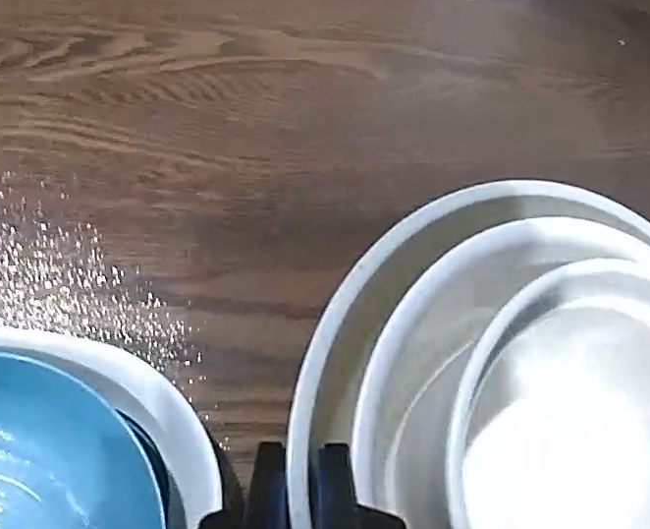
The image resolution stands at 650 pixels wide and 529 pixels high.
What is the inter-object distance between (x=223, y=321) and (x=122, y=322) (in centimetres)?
3.1

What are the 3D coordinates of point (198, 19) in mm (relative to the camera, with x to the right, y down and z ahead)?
(-54, -107, 243)

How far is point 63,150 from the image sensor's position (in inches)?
7.81

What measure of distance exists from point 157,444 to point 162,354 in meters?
0.039

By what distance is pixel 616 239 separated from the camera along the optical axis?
0.140 meters

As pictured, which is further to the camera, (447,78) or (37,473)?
(447,78)

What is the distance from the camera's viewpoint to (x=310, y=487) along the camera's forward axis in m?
0.106

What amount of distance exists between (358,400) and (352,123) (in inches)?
5.65

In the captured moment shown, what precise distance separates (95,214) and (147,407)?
0.078 m

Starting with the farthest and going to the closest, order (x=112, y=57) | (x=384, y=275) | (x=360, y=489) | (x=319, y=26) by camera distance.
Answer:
1. (x=319, y=26)
2. (x=112, y=57)
3. (x=384, y=275)
4. (x=360, y=489)

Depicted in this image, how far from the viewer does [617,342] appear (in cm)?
14.0

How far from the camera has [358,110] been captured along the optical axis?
236 mm

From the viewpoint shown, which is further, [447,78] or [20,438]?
[447,78]

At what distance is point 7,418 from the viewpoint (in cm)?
13.5

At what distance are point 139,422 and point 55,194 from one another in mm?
92

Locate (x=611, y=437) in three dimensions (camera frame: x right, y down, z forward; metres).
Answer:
(0.075, 0.044, 0.141)

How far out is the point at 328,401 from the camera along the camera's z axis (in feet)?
0.384

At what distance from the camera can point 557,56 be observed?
0.290 m

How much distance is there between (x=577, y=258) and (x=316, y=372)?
0.071 m

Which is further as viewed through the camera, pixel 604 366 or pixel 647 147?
pixel 647 147

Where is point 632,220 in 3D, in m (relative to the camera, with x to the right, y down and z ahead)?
(0.082, -0.013, 0.146)

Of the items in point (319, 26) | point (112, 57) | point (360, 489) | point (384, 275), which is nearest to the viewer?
point (360, 489)

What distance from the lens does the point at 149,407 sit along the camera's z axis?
14.1cm
